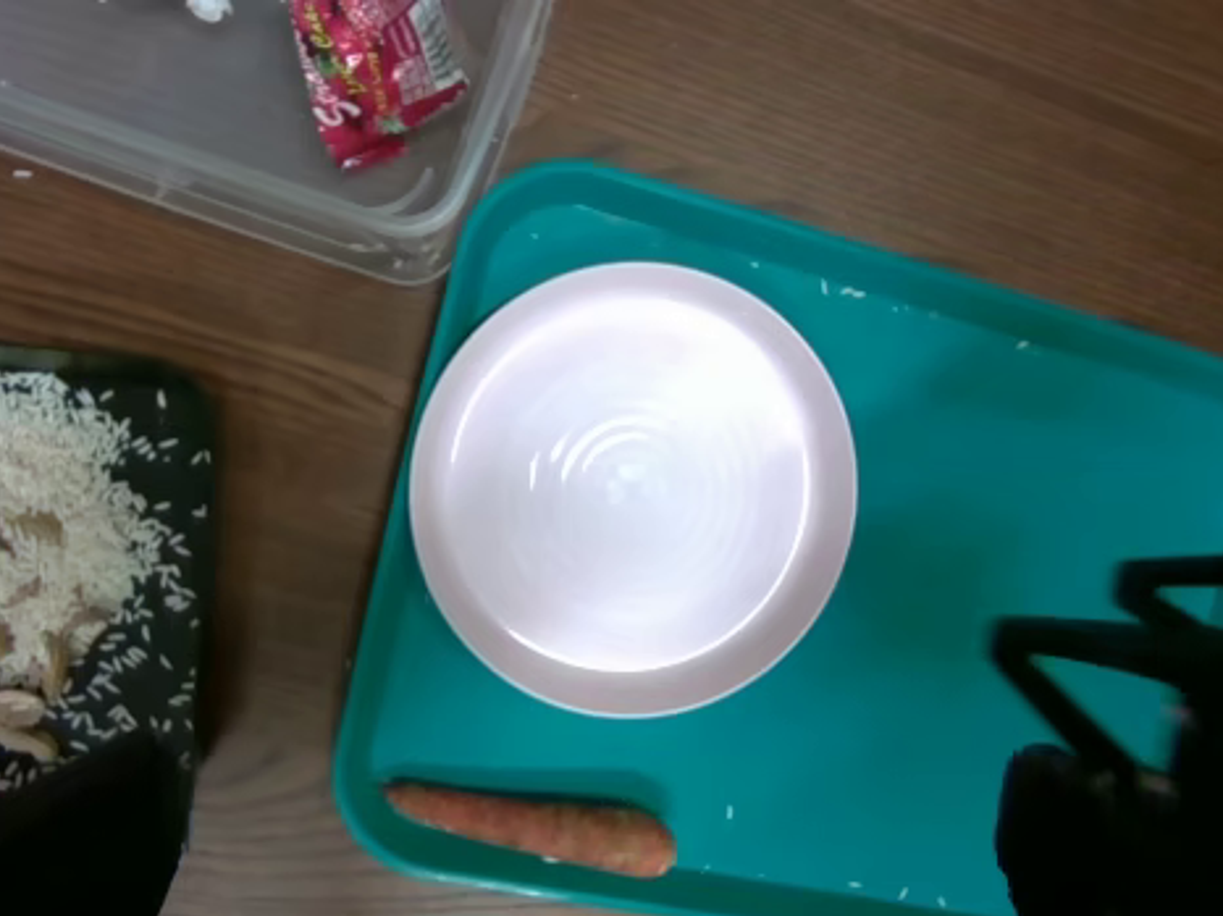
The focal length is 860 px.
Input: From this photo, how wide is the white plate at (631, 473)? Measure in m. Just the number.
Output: 0.185
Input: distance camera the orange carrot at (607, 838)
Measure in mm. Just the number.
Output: 356
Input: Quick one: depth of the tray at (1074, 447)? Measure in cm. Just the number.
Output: 40.6
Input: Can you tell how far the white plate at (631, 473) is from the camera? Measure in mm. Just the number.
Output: 363
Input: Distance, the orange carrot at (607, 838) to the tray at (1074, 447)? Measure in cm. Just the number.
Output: 28.3
